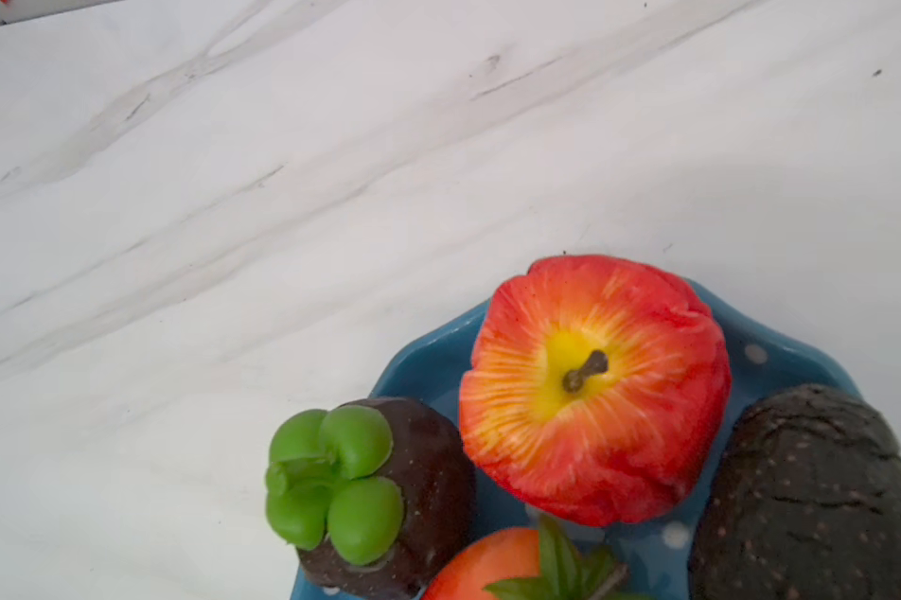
Prompt: To keep a tool well away from the red apple seen at (592, 398), on which side of the green-topped dark fruit seen at (372, 473) should it wait, right or left in the image?
Response: left

Prompt: With only leftward moves allowed in the camera's view, which of the red apple seen at (592, 398) or the green-topped dark fruit seen at (372, 473) should be moved to close the gap between them?
Response: the red apple

